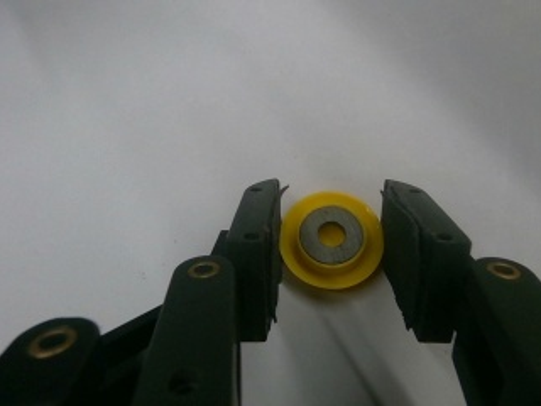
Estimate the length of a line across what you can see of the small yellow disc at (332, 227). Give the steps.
True size ≈ 2.7 cm
Edge pixels: (332, 192), (332, 290)
Apparent size = 290 - 192 = 98 px
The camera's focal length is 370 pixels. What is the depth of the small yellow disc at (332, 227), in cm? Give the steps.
Depth = focal length × true size / apparent size = 370 × 2.7 / 98 = 10.2 cm
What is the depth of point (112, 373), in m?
0.063
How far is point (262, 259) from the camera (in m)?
0.074
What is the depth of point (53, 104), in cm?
13.5
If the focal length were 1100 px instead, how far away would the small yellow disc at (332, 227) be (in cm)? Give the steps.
Depth = focal length × true size / apparent size = 1100 × 2.7 / 98 = 30.3 cm
